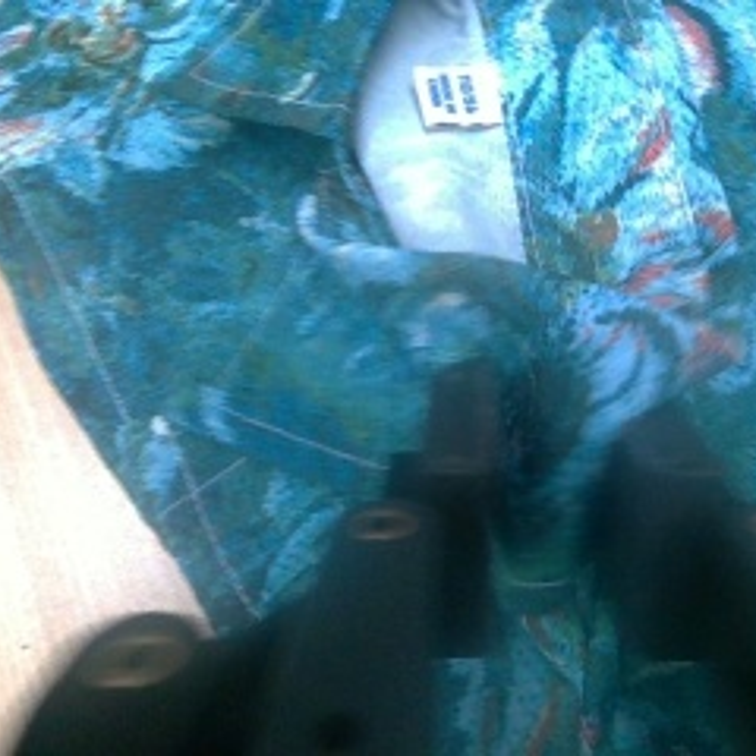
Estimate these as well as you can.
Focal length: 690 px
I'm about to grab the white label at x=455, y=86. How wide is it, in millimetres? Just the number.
13
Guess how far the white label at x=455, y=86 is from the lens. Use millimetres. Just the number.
114
